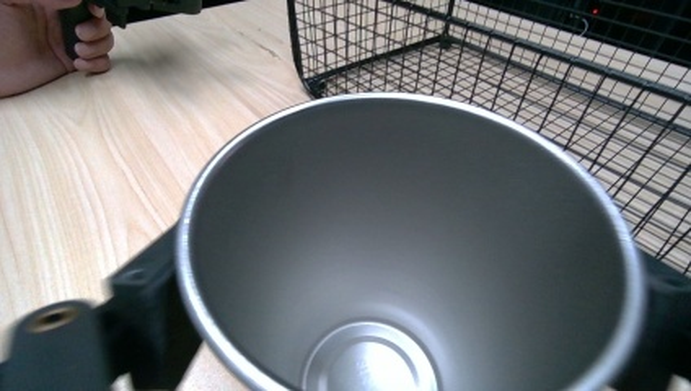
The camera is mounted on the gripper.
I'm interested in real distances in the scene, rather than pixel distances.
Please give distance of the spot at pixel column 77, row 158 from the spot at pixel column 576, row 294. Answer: 306 mm
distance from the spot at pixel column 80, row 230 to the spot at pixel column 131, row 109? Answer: 137 mm
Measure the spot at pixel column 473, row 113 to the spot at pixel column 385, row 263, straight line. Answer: 57 mm
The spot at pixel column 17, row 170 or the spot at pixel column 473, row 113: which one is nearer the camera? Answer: the spot at pixel column 473, row 113
